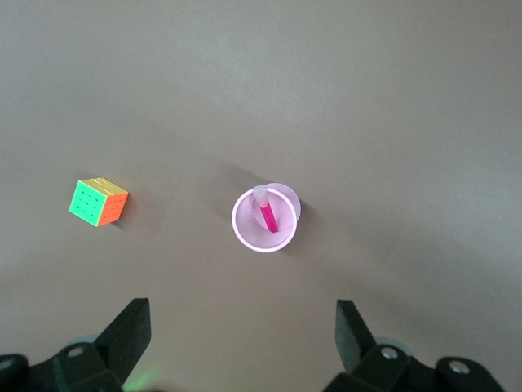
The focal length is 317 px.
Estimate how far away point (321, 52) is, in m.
0.473
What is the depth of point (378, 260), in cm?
50.2
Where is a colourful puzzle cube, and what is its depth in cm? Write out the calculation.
Pixel: (98, 201)
Edge pixels: (89, 223), (107, 180)
Size in the image = sqrt((107 - 89)^2 + (223 - 180)^2) = 47 px
Real size ≈ 8.3 cm
Distance = focal length * real size / size in the image = 317 * 8.3 / 47 = 56.0 cm
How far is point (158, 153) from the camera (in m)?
0.552
